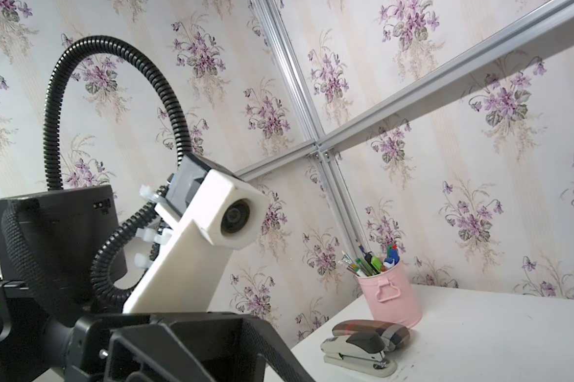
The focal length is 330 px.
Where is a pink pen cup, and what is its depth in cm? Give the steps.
Position in the image: (394, 305)
Endpoints: (369, 308), (412, 290)
Apparent size = √((412 - 369)² + (308 - 290)²) = 47 px
Physical size ≈ 8.5 cm
Depth = focal length × physical size / apparent size = 330 × 8.5 / 47 = 59.7 cm
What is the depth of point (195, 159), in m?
0.173
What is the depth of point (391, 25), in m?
0.616
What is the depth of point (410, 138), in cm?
68.3
